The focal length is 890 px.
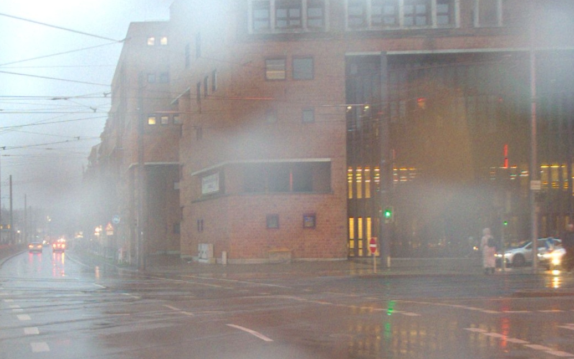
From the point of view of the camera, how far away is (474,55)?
2404 inches

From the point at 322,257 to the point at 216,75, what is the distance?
46.4 ft

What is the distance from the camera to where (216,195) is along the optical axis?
72.9 meters

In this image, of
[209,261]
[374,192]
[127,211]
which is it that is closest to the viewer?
[374,192]

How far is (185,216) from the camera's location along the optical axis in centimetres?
7390

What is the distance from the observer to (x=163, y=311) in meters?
20.0

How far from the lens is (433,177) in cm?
6436

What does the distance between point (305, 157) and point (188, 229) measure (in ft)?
58.8

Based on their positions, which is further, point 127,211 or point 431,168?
point 127,211

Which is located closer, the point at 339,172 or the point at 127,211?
the point at 339,172

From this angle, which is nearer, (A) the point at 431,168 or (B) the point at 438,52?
(B) the point at 438,52

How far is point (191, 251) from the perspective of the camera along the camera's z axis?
73.2 meters

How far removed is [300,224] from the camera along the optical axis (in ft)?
194

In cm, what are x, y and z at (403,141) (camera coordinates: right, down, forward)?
(742, -230, 5838)

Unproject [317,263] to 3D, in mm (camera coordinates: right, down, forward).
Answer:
(1969, 5254, 59091)

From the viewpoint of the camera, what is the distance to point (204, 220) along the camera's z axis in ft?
219

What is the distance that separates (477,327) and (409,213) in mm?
42452

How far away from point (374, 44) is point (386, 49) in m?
0.83

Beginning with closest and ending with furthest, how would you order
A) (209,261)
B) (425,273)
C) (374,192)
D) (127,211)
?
1. (425,273)
2. (374,192)
3. (209,261)
4. (127,211)

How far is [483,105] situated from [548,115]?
7.84ft

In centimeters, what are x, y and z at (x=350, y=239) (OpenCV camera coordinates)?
(418, 380, 5965)

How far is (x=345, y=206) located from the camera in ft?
194

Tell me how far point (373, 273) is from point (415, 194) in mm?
23573
